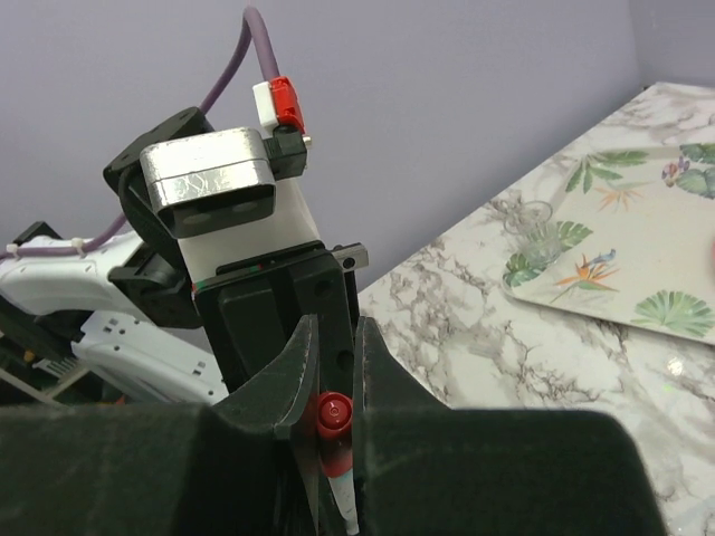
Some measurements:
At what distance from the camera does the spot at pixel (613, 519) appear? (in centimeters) Depth: 2.9 centimeters.
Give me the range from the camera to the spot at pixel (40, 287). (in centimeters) Somewhere near 37.6 centimeters.
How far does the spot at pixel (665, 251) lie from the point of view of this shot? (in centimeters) Close to 50.9 centimeters.
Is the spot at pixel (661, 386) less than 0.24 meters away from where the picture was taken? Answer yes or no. No
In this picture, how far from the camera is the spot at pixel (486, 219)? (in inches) Approximately 29.0 inches.
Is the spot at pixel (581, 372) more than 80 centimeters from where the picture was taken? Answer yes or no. No
